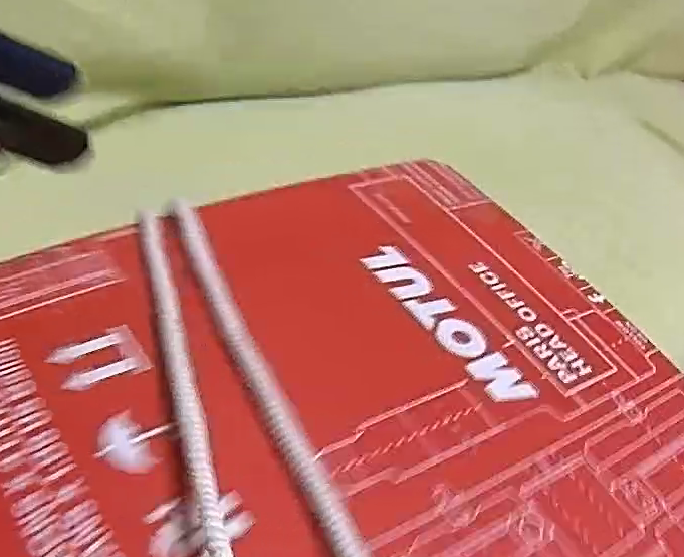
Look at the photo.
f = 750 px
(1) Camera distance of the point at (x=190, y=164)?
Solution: ~85.0 centimetres
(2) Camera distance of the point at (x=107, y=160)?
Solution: ~84.1 centimetres
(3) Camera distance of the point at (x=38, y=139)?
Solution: ~21.1 centimetres
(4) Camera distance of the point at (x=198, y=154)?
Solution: ~87.4 centimetres
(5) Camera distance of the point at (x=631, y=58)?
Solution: ~143.9 centimetres
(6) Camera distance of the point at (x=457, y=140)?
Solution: ~101.3 centimetres
